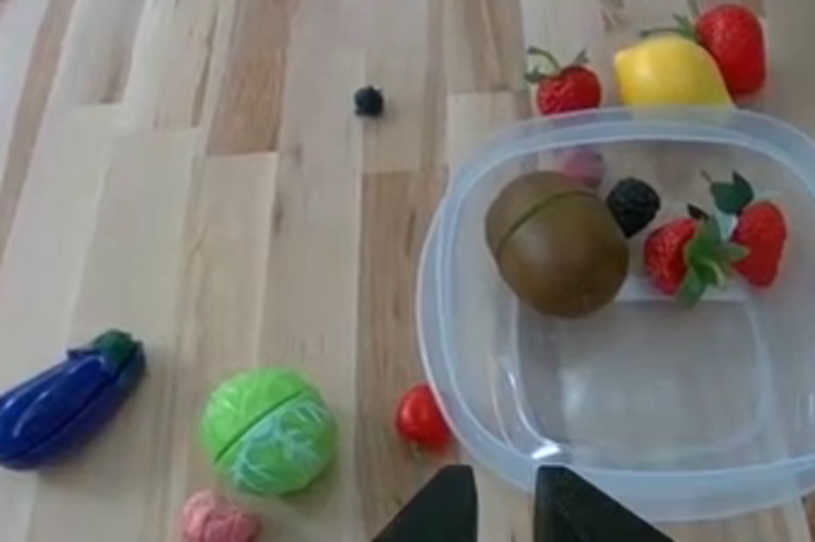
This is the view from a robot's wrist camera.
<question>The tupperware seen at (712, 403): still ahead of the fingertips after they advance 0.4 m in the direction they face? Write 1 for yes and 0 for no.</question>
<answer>0</answer>
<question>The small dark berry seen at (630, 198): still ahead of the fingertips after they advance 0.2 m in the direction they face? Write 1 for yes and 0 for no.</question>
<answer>1</answer>
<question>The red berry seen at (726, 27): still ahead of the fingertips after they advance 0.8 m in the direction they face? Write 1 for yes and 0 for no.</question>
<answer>0</answer>
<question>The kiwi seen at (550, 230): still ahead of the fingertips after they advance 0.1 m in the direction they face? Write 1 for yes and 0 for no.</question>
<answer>1</answer>
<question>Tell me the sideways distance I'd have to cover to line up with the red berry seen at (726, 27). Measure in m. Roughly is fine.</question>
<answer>right 0.12 m</answer>
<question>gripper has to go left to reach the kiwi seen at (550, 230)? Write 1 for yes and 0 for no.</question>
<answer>0</answer>
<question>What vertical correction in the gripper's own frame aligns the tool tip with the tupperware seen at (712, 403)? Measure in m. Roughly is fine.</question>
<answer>down 0.07 m</answer>
